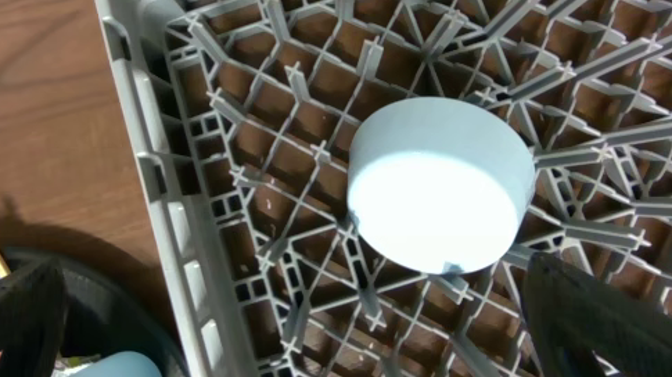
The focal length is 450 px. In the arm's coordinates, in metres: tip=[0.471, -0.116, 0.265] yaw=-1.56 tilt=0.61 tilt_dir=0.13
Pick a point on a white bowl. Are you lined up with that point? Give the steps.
White bowl: at (441, 178)
Going straight down, the gripper lands at: (322, 233)
Gap right in the picture ~ 0.068 m
Gap up in the picture ~ 0.035 m
Picture right, in the arm's axes = (cos(yaw), sin(yaw)) = (cos(-1.56), sin(-1.56)) = (0.011, -1.000)
Picture up, in the arm's axes = (-sin(yaw), cos(yaw)) = (1.000, 0.011)
Move = gap right * picture right + gap up * picture up = 0.068 * (0.011, -1.000) + 0.035 * (1.000, 0.011) = (0.036, -0.068) m
Target = tip + move = (0.471, -0.116) + (0.036, -0.068) = (0.507, -0.184) m
Length of the move = sqrt(0.036**2 + (-0.068)**2) = 0.077 m
Lined up (within 0.02 m)? 0.077 >= 0.02, so no
